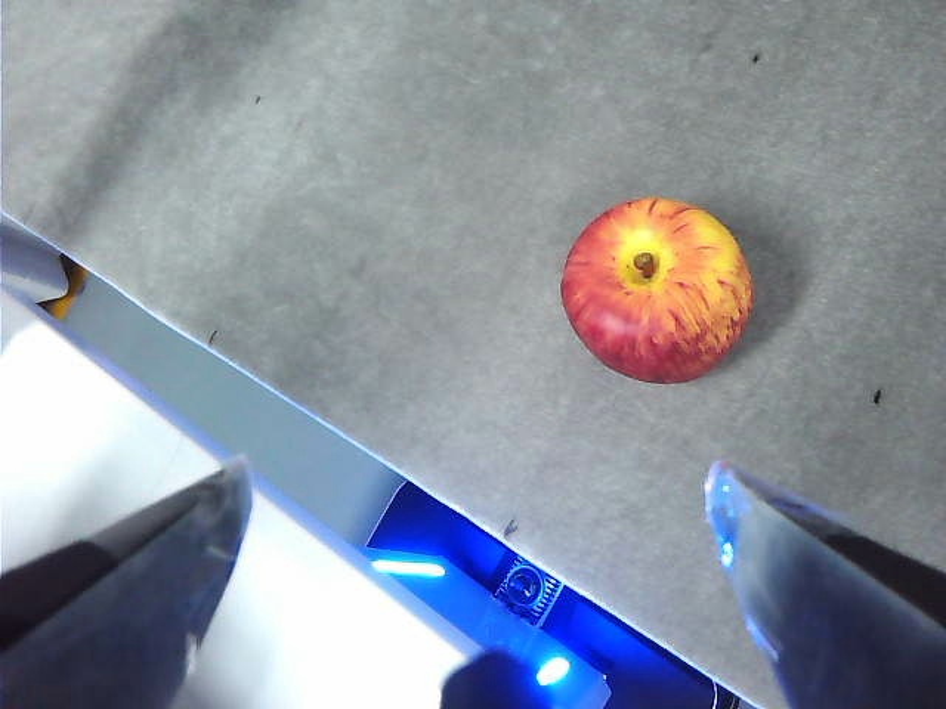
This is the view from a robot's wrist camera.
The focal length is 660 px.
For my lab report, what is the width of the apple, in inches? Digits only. 2.8
